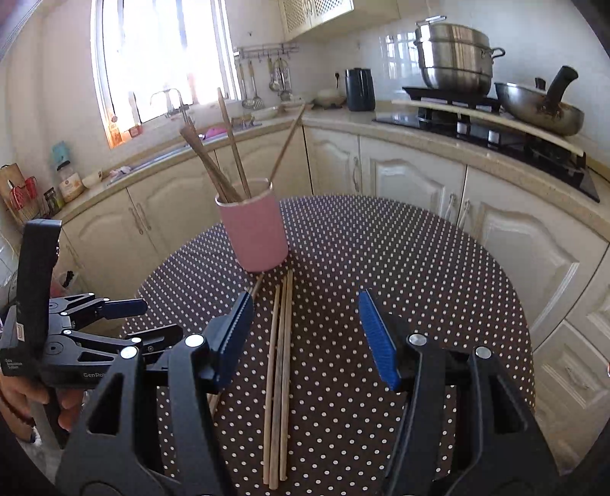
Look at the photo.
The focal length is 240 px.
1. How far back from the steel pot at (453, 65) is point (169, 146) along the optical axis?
0.75 metres.
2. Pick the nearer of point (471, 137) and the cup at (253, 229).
The cup at (253, 229).
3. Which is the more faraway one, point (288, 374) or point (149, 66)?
Point (149, 66).
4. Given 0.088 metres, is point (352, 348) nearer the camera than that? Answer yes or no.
No.
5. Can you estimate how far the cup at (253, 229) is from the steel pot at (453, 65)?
0.74 metres.
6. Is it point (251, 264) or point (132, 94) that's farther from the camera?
Point (132, 94).
